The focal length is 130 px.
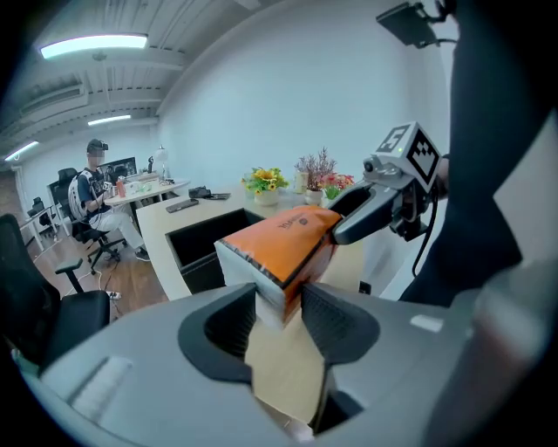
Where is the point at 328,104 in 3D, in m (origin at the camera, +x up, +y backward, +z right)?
(0.915, -0.794, 0.391)

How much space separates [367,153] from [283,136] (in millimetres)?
731

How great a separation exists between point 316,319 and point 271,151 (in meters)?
1.37

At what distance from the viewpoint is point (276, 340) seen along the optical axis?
6.32 inches

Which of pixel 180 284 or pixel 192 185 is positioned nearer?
pixel 180 284

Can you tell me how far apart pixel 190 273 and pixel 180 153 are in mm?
3236

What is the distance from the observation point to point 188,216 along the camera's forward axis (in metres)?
0.50

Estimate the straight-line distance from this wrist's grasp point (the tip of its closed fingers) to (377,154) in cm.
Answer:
20.7

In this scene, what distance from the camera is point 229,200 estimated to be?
696 mm

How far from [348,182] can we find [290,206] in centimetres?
29.3

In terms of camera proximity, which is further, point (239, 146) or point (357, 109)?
point (239, 146)

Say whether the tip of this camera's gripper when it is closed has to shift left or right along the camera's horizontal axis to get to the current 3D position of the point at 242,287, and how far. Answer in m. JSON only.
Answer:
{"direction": "left", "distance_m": 0.033}

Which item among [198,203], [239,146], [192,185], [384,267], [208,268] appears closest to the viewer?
[208,268]

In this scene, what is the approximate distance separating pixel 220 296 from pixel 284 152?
1286 mm

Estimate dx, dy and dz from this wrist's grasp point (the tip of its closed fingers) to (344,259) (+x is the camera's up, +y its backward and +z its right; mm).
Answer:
(-51, -214, 170)

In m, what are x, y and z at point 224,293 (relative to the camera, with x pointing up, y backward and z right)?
(-0.045, -0.073, -0.034)

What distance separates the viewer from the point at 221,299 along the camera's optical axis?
0.215 feet

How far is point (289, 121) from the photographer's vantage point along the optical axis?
1.01m

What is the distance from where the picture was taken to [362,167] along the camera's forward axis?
870 mm

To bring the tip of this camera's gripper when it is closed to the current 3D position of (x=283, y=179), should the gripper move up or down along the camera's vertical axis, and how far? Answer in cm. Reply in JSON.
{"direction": "up", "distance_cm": 26.0}

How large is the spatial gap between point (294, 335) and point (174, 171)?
12.864 ft

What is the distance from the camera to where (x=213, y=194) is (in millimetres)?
764

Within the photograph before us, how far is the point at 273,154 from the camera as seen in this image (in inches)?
48.09

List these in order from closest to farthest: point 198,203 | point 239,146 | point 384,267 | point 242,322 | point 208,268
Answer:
point 242,322, point 208,268, point 198,203, point 384,267, point 239,146

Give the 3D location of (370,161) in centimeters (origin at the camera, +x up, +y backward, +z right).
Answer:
(8.6, -16.0, 13.5)

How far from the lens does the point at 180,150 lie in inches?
86.98

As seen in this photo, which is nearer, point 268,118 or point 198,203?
point 198,203
